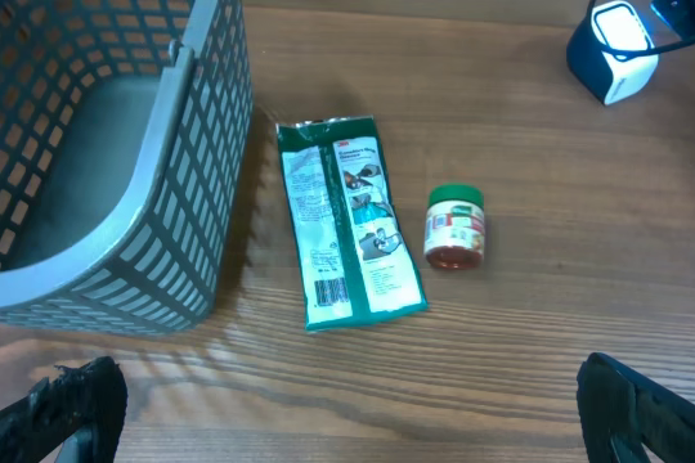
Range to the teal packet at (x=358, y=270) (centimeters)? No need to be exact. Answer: around 48 centimeters
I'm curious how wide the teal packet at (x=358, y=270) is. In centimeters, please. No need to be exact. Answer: around 12 centimeters
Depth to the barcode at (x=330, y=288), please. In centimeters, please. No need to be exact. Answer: around 47 centimeters
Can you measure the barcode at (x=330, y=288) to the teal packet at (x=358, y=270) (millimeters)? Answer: around 39 millimeters
